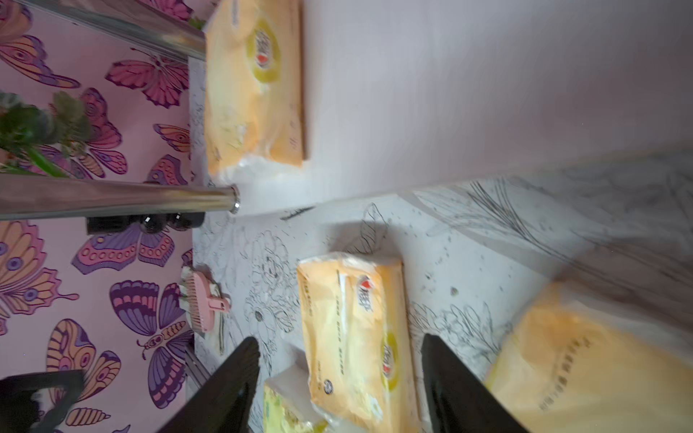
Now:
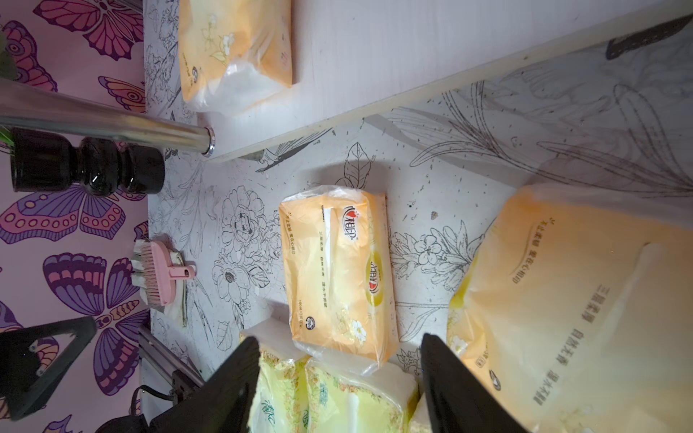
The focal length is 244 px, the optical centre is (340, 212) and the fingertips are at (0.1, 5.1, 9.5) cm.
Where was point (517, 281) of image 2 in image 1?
[545, 409]
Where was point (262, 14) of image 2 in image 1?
[269, 112]
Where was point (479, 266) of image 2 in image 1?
[500, 379]
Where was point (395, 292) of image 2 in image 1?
[415, 368]
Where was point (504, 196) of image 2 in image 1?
[532, 284]
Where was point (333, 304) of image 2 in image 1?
[349, 374]
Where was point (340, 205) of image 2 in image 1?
[354, 274]
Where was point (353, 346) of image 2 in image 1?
[369, 422]
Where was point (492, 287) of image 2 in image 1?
[516, 406]
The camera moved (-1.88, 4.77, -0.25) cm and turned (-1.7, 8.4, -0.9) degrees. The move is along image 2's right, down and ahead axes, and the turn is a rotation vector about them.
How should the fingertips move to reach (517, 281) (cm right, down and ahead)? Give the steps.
Match in image 1: (545, 409)
Lens distortion: small
Corrected for the turn = (545, 409) rotated by (1.7, -8.4, 0.9) degrees = (484, 381)
Shift in y = 381 − 281 = 100 px
Pixels from centre = 381 − 212 = 169 px
Depth = (focal length × move down − pixels from centre × move ahead) ÷ shift = (244 × 4.77 − 169 × (-0.25)) ÷ 100 = (1163.88 − (-42.25)) ÷ 100 = 1206.13 ÷ 100 = 12.1 cm
Right of the camera ≈ 8.9 cm
Down from the camera ≈ 3.2 cm
From the fingertips = (right, down, depth) − fingertips = (8.9, 3.2, 12.1) − (0.1, 5.1, 9.5) = (8.8, -1.9, 2.6) cm
Would the fingertips close on that exact spot? no
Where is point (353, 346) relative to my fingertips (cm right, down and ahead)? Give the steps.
Match in image 1: (369, 422)
Lens distortion: small
Corrected for the turn = (369, 422) rotated by (1.7, -8.4, 0.9) degrees = (330, 409)
Shift in y = 409 − 346 = 63 px
Pixels from centre = 409 − 212 = 197 px
Depth = (focal length × move down − pixels from centre × move ahead) ÷ shift = (244 × 4.77 − 197 × (-0.25)) ÷ 63 = (1163.88 − (-49.25)) ÷ 63 = 1213.13 ÷ 63 = 19.3 cm
Right of the camera ≈ 1.0 cm
Down from the camera ≈ 9.9 cm
From the fingertips = (right, down, depth) − fingertips = (1.0, 9.9, 19.3) − (0.1, 5.1, 9.5) = (0.9, 4.8, 9.8) cm
Would the fingertips close on that exact spot? no
